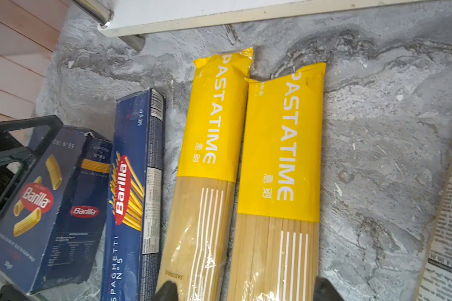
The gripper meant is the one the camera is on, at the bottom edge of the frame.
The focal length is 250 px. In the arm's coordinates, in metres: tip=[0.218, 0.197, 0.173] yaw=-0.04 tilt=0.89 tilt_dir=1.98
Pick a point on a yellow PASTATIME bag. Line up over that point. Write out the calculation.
Yellow PASTATIME bag: at (203, 197)
Going straight down, the gripper lands at: (317, 260)
Error right in the picture: about -0.110 m
Error up in the picture: about 0.057 m
Picture right, in the arm's axes = (cos(yaw), sin(yaw)) = (cos(-0.04), sin(-0.04)) = (0.999, -0.040)
Picture up, in the arm's axes = (-sin(yaw), cos(yaw)) = (0.040, 0.999)
Move = error right * picture right + error up * picture up = -0.110 * (0.999, -0.040) + 0.057 * (0.040, 0.999) = (-0.108, 0.061) m
Goal = tip + move = (0.218, 0.197) + (-0.108, 0.061) = (0.110, 0.258) m
Distance to move = sqrt((-0.108)^2 + 0.061^2) = 0.124 m
Lined up before the move (within 0.02 m)? 0.124 >= 0.02, so no
